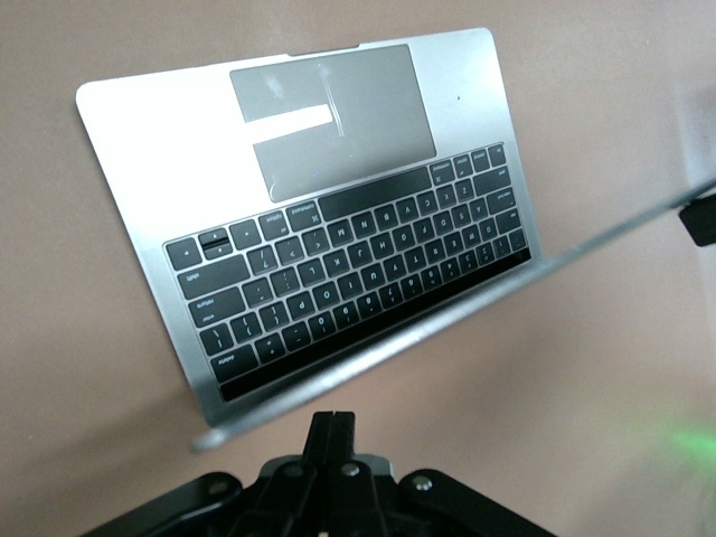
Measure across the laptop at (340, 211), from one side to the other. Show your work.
True size ≈ 22.0 cm
Edges: (278, 56), (397, 352)
Size in pixels = √((397 - 278)² + (352 - 56)²) = 319 px
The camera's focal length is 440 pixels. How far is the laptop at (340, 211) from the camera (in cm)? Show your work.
Distance from the camera = focal length · true size / size in pixels = 440 · 22.0 / 319 = 30.3 cm
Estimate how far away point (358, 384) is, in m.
0.316
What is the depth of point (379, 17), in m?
0.313
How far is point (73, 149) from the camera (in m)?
0.233
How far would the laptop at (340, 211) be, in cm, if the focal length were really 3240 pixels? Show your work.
Distance from the camera = focal length · true size / size in pixels = 3240 · 22.0 / 319 = 223.4 cm
